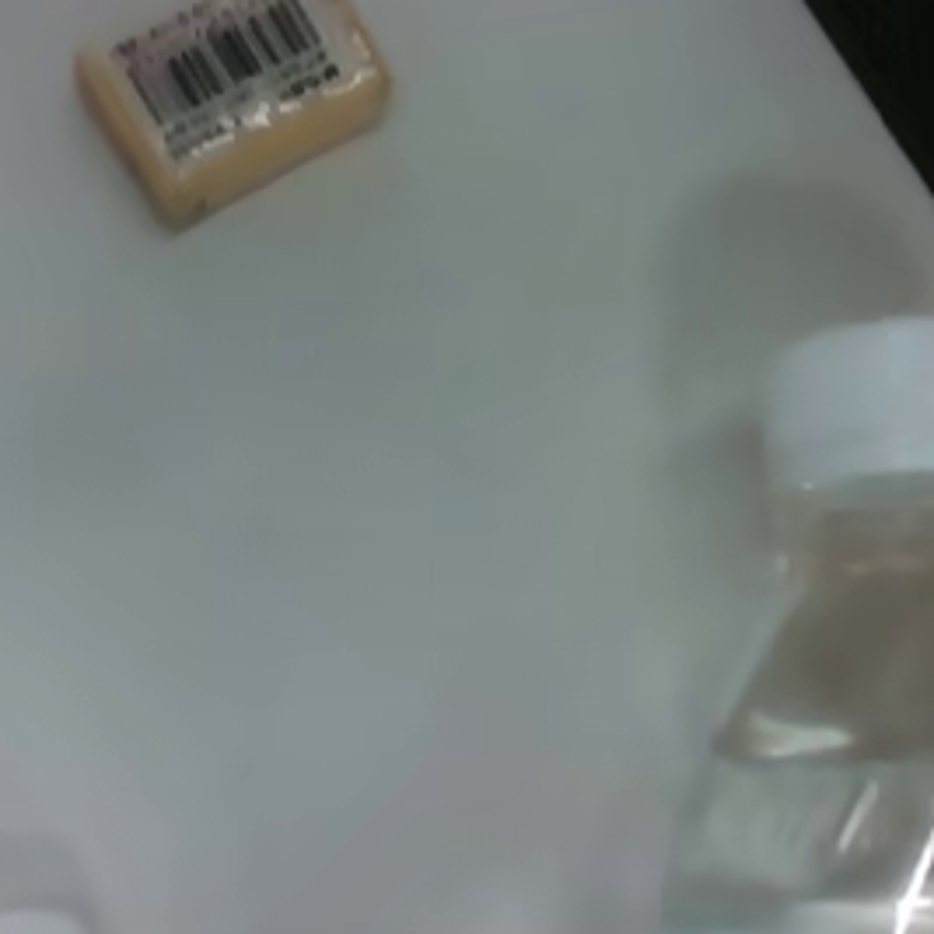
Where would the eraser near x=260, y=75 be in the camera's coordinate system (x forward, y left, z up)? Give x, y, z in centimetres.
(24.9, 2.3, 4.8)
